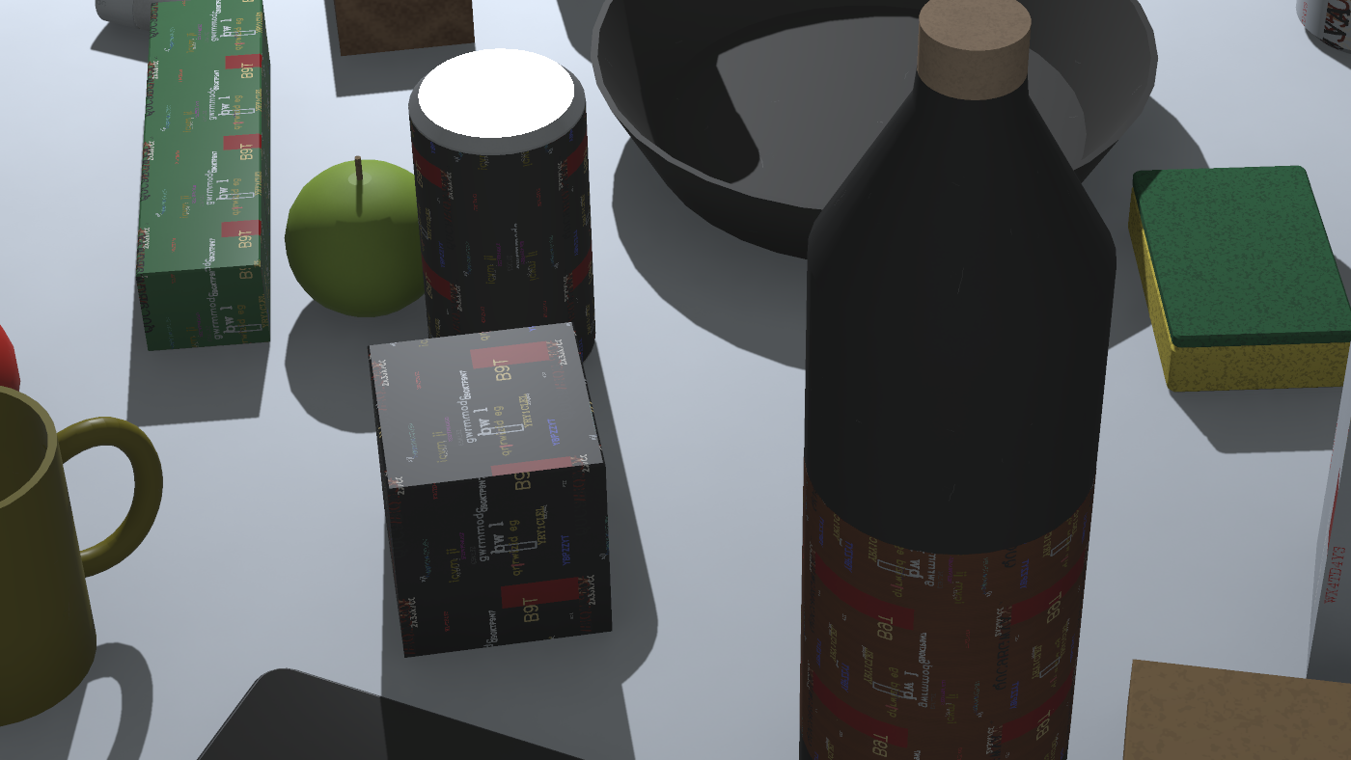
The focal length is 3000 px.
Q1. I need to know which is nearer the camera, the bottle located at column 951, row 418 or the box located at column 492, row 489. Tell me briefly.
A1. The bottle.

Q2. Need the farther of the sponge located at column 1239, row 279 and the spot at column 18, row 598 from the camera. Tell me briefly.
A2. The sponge located at column 1239, row 279, it's more distant.

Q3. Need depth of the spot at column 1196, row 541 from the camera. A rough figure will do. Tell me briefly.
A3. Close to 1.10 meters.

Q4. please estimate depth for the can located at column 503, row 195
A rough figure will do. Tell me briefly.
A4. Depth: 1.10 meters.

